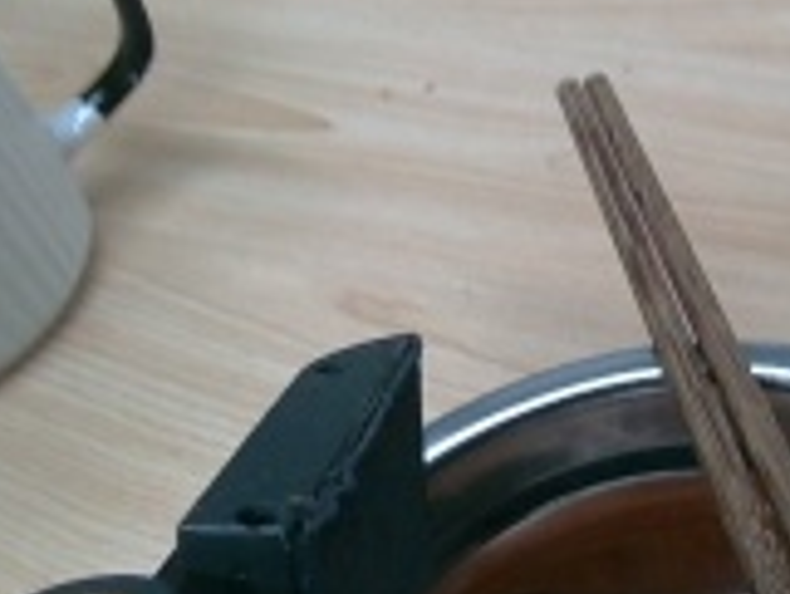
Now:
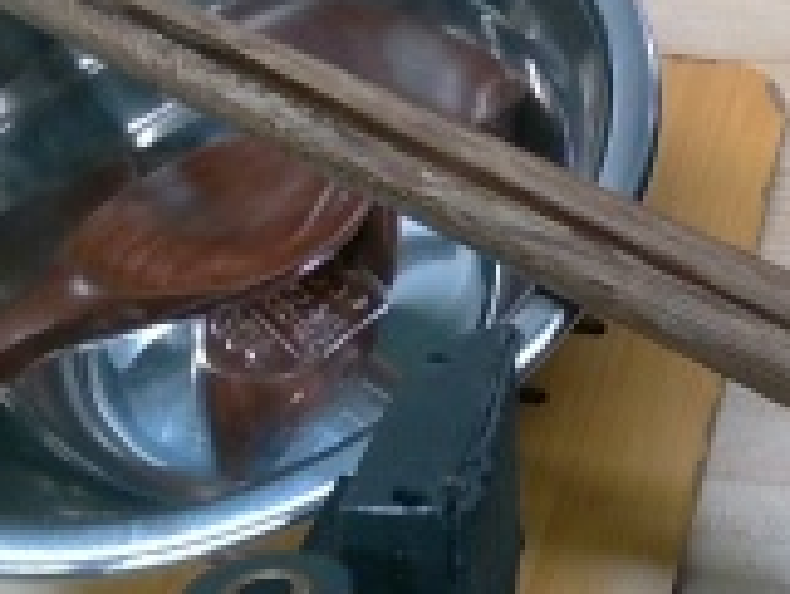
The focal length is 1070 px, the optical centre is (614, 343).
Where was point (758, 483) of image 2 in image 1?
out of view
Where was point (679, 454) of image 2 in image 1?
out of view
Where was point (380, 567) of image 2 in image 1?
on the gripper
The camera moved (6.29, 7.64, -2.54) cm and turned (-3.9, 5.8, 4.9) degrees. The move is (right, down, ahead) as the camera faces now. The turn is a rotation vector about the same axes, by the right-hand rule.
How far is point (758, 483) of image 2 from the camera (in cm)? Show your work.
Match in image 1: out of view, so can't triangulate
Estimated depth: about 16.9 cm
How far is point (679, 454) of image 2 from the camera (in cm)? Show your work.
Match in image 1: out of view, so can't triangulate
Estimated depth: about 16.9 cm
